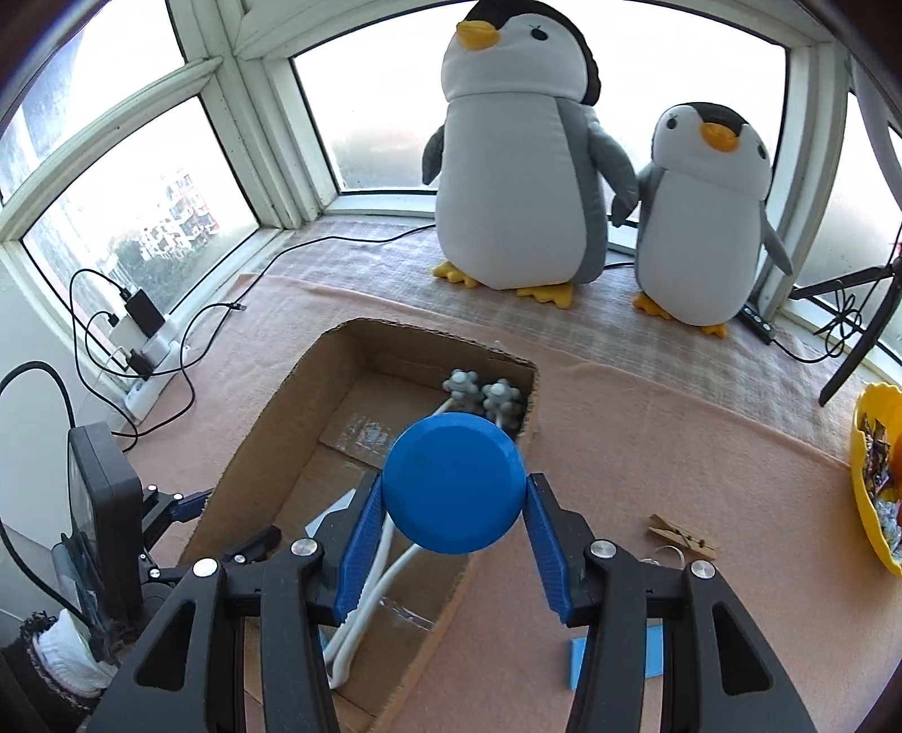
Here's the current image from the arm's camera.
Can you tell me if the round blue lid is narrow enough for a gripper that opens to 2 cm?
Answer:
no
For the wooden clothespin to end up horizontally centred in the image, which way sideways does it need to move?
Answer:
left
Horizontal position check: is the wooden clothespin right or left of the round blue lid in the image?
Answer:
right
What depth direction, closer to the camera or farther from it, takes the round blue lid to the wooden clothespin?
Answer:
farther
